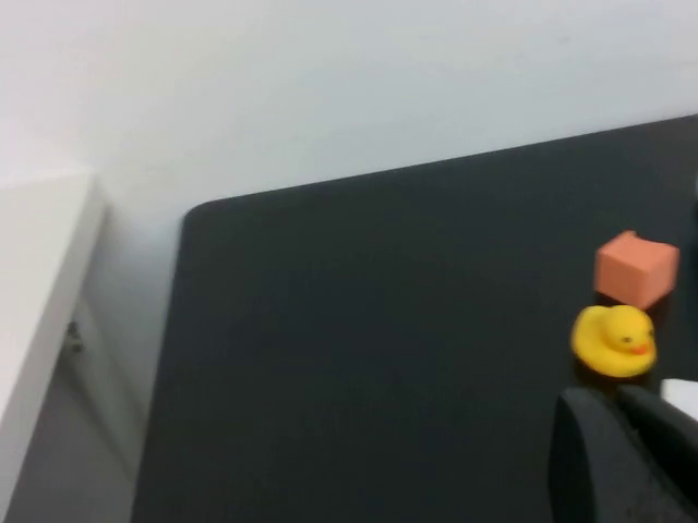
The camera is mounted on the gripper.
How far off is the yellow duck near (616, 341) from whoever took this picture (cm)? A rough figure will do.
About 45 cm
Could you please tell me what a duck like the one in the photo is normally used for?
Playing, often at bath time.
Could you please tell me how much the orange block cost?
I'm sorry, but I can't tell its price from the photo.
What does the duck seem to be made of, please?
It seems to be rubber or soft plastic.
